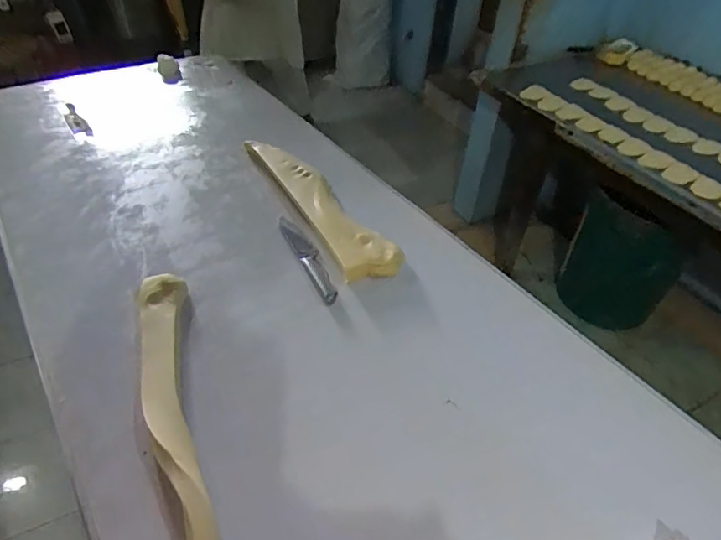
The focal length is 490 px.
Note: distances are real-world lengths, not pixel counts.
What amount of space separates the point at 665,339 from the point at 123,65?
2217 millimetres

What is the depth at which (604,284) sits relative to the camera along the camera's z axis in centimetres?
207.5

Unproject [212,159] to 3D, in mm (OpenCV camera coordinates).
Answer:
(-387, -288, 1290)

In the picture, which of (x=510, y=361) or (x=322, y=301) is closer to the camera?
(x=510, y=361)

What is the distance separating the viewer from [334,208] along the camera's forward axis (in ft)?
3.54

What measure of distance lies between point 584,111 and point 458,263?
3.153ft

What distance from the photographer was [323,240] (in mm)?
1018

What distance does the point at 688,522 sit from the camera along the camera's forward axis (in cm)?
71.7

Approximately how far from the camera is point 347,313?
919 millimetres

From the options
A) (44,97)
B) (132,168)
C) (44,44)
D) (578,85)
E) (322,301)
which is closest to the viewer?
(322,301)

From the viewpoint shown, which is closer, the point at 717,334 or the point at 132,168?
the point at 132,168

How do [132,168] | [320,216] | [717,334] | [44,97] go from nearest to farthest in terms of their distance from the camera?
[320,216] → [132,168] → [44,97] → [717,334]

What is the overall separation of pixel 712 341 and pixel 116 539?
6.923ft

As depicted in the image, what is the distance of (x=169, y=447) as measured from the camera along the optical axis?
64.1 centimetres

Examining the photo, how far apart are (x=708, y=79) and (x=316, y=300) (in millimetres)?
1802

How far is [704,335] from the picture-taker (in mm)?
1911

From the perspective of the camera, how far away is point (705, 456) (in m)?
0.72

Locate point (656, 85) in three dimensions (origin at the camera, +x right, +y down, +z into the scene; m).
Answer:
(1.102, -0.690, 1.839)

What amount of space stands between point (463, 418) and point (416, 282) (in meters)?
0.28

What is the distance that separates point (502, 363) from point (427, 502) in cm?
25.2

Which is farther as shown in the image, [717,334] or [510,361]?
[717,334]

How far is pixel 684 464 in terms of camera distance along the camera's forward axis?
0.73m

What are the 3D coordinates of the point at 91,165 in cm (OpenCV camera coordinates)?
(-67.1, -26.1, 123.2)
